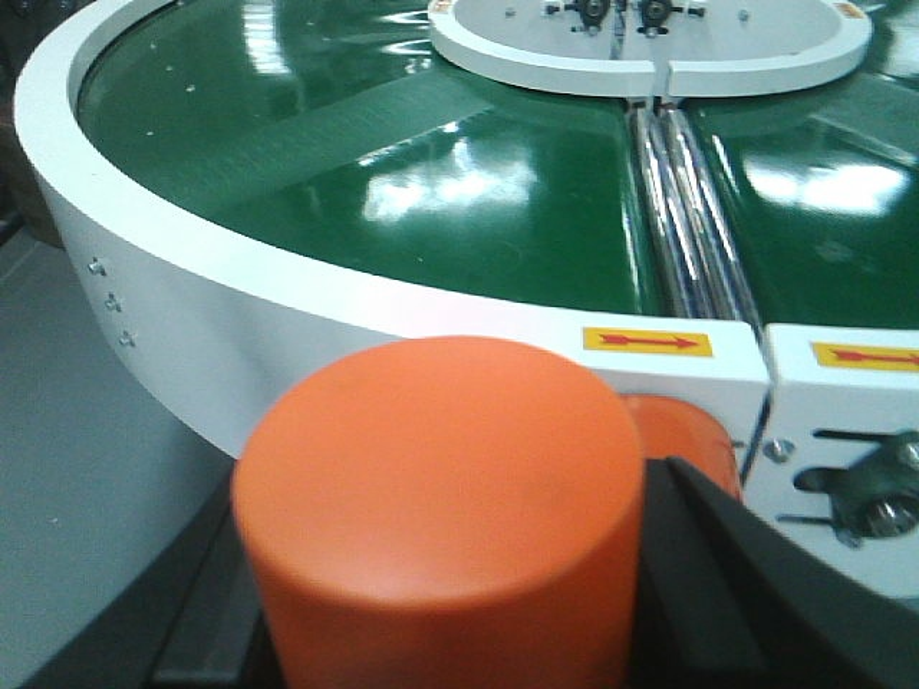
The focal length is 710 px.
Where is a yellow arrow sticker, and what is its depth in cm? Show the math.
Position in the image: (598, 338)
Edge pixels: (583, 338), (710, 345)
Apparent span = √((710 - 583)² + (345 - 338)²) = 127 px
Real span ≈ 8.1 cm
Depth = focal length · real span / apparent span = 710 · 8.1 / 127 = 45.3 cm
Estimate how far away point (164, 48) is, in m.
1.074
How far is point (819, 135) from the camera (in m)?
0.802
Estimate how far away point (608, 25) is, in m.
1.309
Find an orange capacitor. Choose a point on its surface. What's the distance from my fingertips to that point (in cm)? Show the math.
Where the fingertips would meet: pixel (462, 498), depth ≈ 12.0 cm
Orange capacitor: pixel (438, 494), depth ≈ 7.7 cm
Ahead = object depth - fingertip depth = 7.7 - 12.0 = -4.3 cm
Right of the fingertips ≈ -0.3 cm
Down from the fingertips ≈ -1.1 cm
Distance = √(ahead² + right² + down²) = √((-4.3)² + (-0.3)² + (-1.1)²) = 4.4 cm
